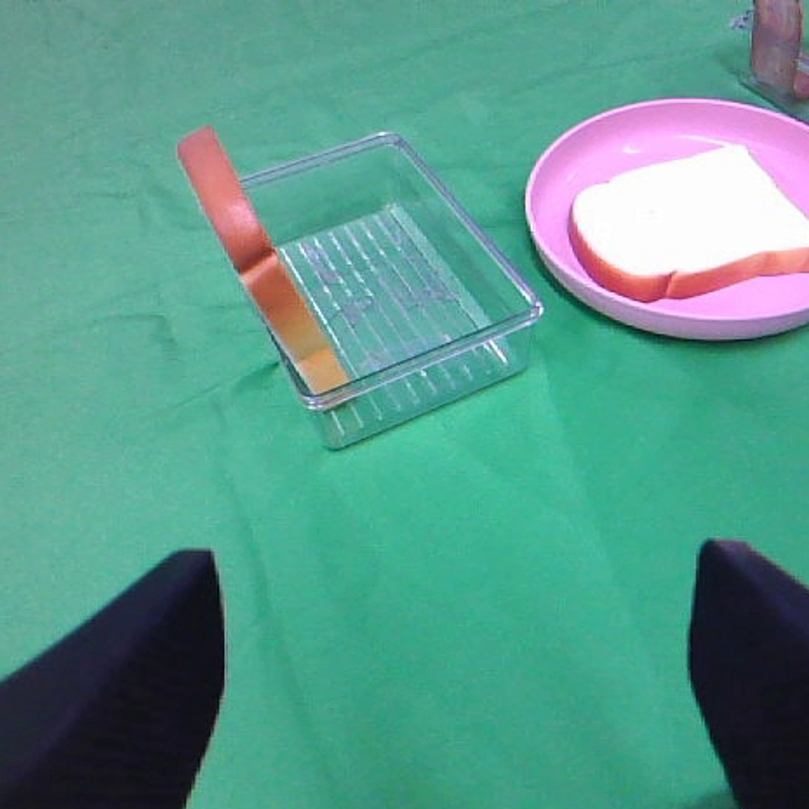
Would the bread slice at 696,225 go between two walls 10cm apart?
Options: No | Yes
No
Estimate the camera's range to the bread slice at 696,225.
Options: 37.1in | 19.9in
19.9in
